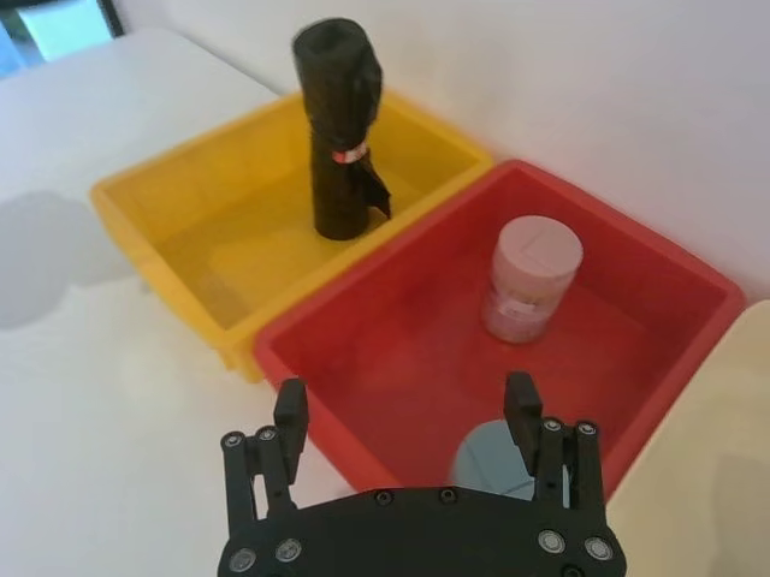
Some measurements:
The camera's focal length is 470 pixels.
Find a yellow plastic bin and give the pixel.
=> (230, 259)
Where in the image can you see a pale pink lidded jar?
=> (529, 283)
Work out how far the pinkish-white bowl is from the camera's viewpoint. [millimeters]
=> Not visible
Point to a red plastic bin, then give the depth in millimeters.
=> (397, 360), 324 mm
